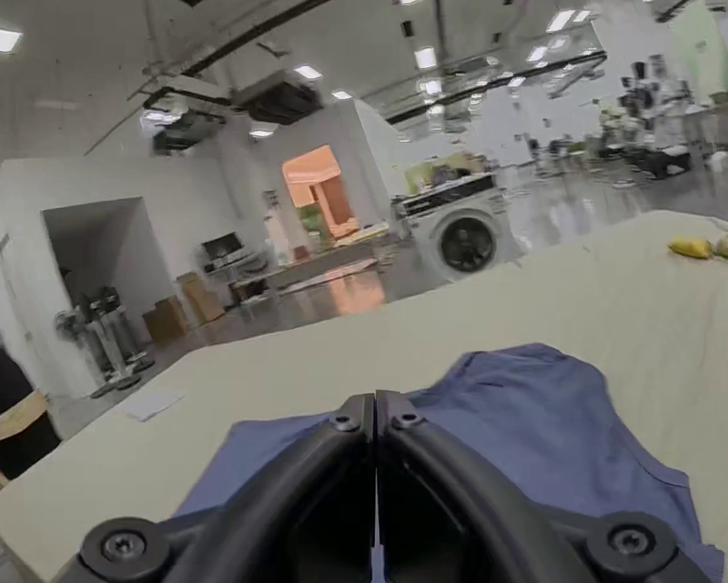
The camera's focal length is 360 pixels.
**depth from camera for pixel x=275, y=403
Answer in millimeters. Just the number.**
797

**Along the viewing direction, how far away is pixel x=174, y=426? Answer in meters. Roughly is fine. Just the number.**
0.82

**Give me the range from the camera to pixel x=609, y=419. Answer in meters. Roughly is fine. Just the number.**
0.36

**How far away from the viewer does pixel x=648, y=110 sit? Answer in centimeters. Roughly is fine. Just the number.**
335

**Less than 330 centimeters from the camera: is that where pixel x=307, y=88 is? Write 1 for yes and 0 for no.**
0

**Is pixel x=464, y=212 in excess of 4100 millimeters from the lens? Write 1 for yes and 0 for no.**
0

